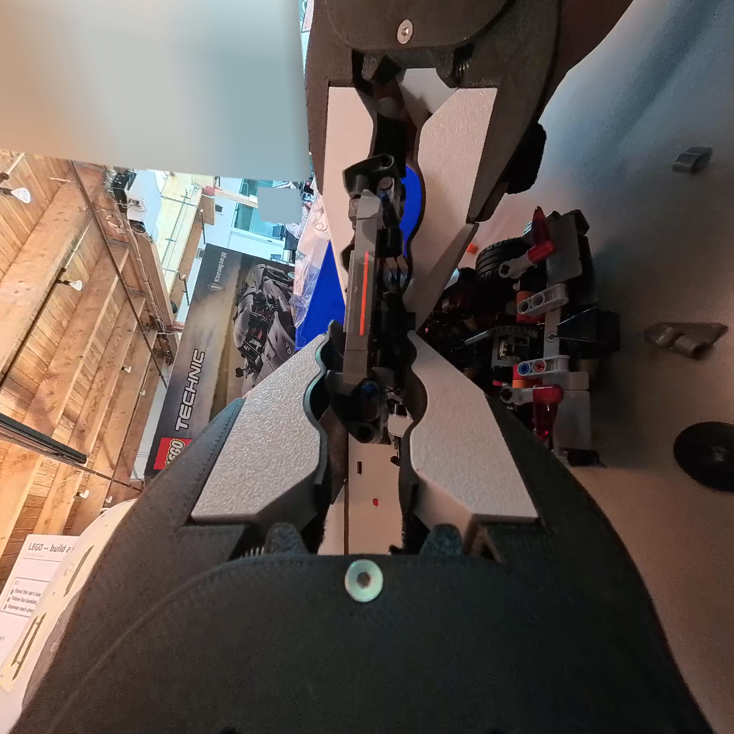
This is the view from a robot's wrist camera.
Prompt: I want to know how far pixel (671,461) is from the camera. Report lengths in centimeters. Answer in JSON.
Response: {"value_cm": 12.3}

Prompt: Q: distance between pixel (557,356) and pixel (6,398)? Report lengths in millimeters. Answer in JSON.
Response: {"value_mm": 4925}

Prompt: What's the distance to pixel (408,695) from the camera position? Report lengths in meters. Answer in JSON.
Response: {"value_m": 0.039}

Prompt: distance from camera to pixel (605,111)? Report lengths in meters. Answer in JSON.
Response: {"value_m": 0.172}

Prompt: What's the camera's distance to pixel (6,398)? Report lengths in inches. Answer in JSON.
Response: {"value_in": 126.2}

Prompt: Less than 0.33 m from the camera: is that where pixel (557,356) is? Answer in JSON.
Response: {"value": true}

